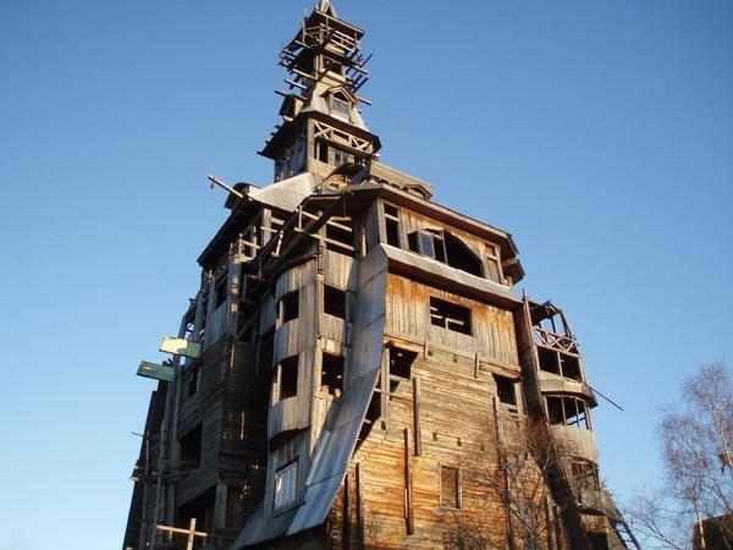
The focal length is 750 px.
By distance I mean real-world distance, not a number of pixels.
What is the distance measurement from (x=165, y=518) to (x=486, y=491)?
53.7 feet

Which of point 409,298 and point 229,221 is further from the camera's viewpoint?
point 229,221

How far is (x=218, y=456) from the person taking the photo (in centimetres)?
3259

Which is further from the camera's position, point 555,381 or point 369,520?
point 555,381

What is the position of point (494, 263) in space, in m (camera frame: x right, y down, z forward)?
(6.24, -0.57, 36.50)

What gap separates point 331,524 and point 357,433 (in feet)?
10.3

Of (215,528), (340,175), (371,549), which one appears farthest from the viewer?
(340,175)

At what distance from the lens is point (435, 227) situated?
116 feet

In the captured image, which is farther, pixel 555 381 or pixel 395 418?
pixel 555 381

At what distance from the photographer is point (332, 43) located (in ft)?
187

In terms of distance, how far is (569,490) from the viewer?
1189 inches

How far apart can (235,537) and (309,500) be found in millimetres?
6587

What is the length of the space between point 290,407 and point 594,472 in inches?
587

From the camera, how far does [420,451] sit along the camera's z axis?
27797 mm

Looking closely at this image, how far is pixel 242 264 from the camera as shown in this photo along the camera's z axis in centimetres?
3888

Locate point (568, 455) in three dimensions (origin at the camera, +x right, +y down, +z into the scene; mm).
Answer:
(8835, 7874, 32625)

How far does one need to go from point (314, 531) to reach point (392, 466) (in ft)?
11.7

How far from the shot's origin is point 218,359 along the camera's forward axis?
3619 centimetres

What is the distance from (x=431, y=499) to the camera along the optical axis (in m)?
27.2

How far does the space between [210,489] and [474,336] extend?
1331 centimetres

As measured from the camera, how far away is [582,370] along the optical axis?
37531 millimetres

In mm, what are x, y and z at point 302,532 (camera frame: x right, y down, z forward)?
(-2251, 9026, 26203)

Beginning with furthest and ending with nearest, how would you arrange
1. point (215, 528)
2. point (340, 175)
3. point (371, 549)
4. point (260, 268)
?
1. point (340, 175)
2. point (260, 268)
3. point (215, 528)
4. point (371, 549)
